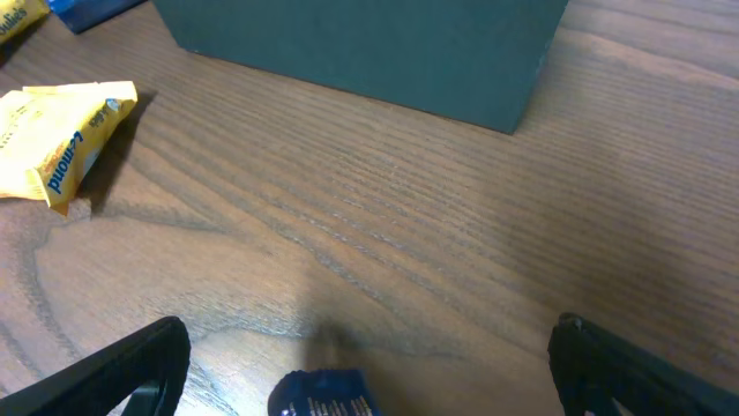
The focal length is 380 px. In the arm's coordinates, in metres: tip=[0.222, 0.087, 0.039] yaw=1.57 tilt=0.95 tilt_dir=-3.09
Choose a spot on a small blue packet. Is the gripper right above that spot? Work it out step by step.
Small blue packet: pixel (325, 392)
Spot straight below the gripper: (375, 368)
Error right in the image ≈ -0.015 m
Error up in the image ≈ -0.009 m
Image right, in the arm's axes = (cos(yaw), sin(yaw)) = (cos(1.57), sin(1.57)) = (0.001, 1.000)
Image up, in the arm's axes = (-sin(yaw), cos(yaw)) = (-1.000, 0.001)
Move = error right × image right + error up × image up = -0.015 × (0.001, 1.000) + (-0.009) × (-1.000, 0.001) = (0.009, -0.015) m
Goal = tip + move = (0.222, 0.087) + (0.009, -0.015) = (0.231, 0.072) m
Length of the move = √(0.009² + (-0.015)²) = 0.017 m
Lined up (within 0.02 m)? 0.017 < 0.02, so yes
